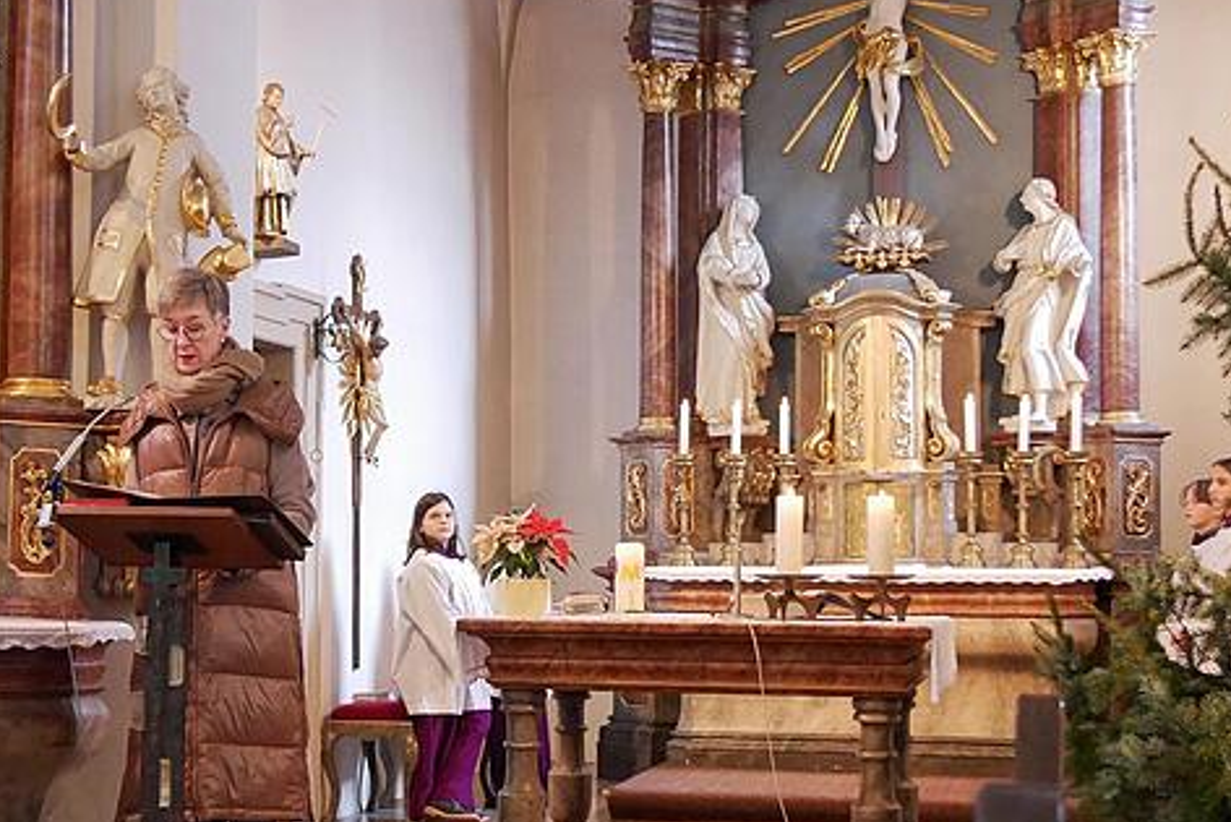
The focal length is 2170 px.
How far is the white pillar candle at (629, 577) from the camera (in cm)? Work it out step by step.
Edge pixels: (629, 541), (629, 612)
True size ~ 21.3 cm
Size in the image = 612 - 541 = 71 px
Distance = focal length * true size / size in the image = 2170 * 21.3 / 71 = 651.0 cm
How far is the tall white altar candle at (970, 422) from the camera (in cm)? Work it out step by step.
Edge pixels: (970, 391), (970, 455)
True size ~ 37.6 cm
Size in the image = 455 - 391 = 64 px
Distance = focal length * true size / size in the image = 2170 * 37.6 / 64 = 1274.9 cm
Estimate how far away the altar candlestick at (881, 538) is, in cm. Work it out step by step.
Edge pixels: (881, 491), (881, 575)
True size ~ 25.6 cm
Size in the image = 575 - 491 = 84 px
Distance = focal length * true size / size in the image = 2170 * 25.6 / 84 = 661.3 cm
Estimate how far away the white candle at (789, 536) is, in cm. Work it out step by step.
Edge pixels: (789, 490), (789, 574)
True size ~ 24.9 cm
Size in the image = 574 - 490 = 84 px
Distance = focal length * true size / size in the image = 2170 * 24.9 / 84 = 643.2 cm
